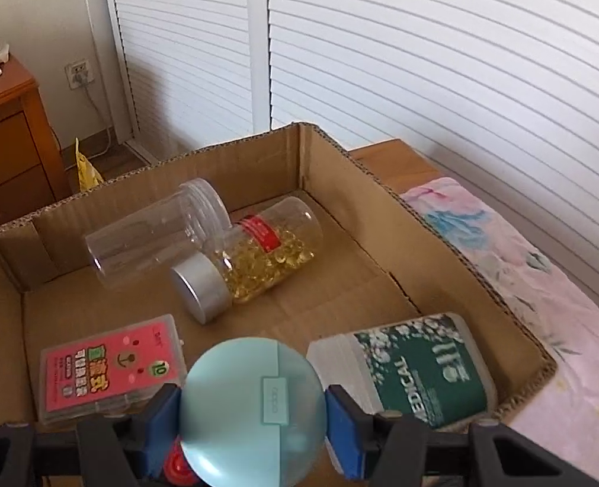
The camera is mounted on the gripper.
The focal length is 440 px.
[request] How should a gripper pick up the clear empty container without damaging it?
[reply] Grip it gently around its sides, since its thin clear walls could crack or dent if squeezed hard.
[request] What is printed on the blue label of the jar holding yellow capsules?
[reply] The label on that jar is red, not blue.
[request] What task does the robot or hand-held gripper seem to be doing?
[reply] Picking up or placing a round case
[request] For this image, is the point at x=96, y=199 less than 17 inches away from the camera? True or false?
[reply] true
